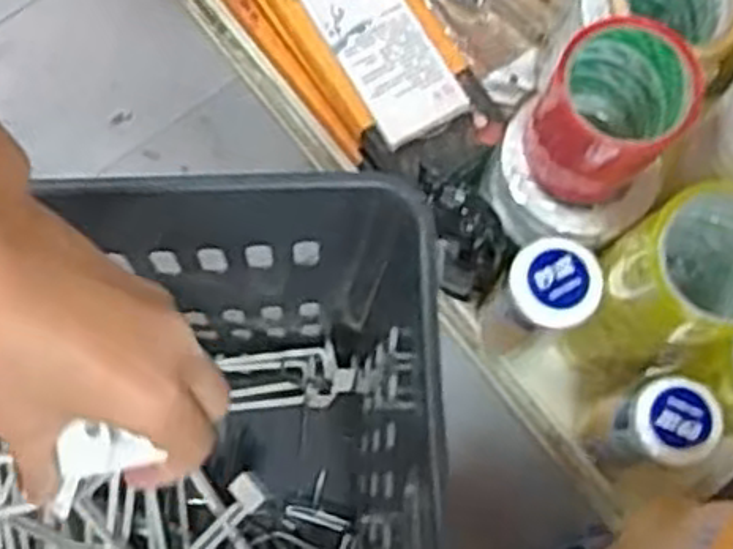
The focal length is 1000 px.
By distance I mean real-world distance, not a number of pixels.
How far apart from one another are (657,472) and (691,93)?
0.319m

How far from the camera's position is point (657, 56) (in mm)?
638

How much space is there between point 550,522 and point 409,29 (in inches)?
18.13

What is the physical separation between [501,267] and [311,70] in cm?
24.1

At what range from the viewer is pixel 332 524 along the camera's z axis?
2.829 ft

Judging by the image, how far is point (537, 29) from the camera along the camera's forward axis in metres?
0.878

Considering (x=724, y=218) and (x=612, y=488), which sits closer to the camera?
(x=724, y=218)

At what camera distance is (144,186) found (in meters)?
0.526

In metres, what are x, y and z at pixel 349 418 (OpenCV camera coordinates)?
(-0.015, 0.128, 0.884)

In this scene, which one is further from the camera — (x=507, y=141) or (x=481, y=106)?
(x=481, y=106)

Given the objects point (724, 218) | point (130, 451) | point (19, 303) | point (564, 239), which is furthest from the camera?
point (564, 239)

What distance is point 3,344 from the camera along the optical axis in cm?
31.3

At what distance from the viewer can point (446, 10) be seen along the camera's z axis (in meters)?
0.884

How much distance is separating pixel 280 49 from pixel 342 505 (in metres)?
0.406

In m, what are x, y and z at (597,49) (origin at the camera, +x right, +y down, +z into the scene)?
(0.150, -0.146, 0.650)

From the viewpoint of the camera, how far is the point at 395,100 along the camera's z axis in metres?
0.812

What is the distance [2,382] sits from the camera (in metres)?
0.320

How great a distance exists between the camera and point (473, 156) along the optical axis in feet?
2.682

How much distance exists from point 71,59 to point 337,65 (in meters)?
0.376

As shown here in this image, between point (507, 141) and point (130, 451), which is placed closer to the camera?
point (130, 451)

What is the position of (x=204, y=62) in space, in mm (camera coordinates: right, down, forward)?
(-171, -224, 1048)

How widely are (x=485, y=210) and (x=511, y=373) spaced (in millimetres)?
162

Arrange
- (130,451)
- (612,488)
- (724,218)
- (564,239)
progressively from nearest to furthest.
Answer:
1. (130,451)
2. (724,218)
3. (564,239)
4. (612,488)
